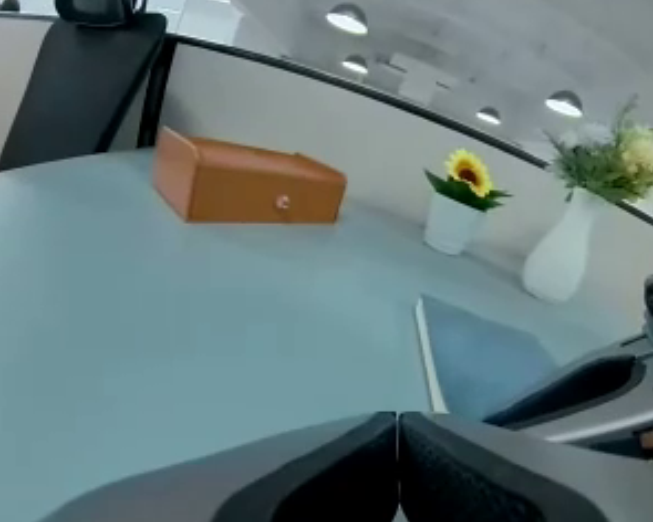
Operator: Give me the depth of the spot at pixel (94,403).
Robot: 0.150 meters
Operator: How far back from the lens is the spot at pixel (494,233)?
Robot: 0.771 meters
Operator: I want to know how far the spot at pixel (472,12) is from the camera.
Robot: 3.750 meters
Operator: Can you tell how far the orange box @ (246,180) is from the camera?
Robot: 0.398 meters
Operator: What distance is the spot at pixel (565,357) from the camera at?
Robot: 0.316 meters
Operator: How far is the spot at pixel (412,40) from where the picture was taken?
Robot: 4.770 meters
Operator: Checking: how far is the spot at pixel (545,310) from my camera right now?
Robot: 0.444 meters
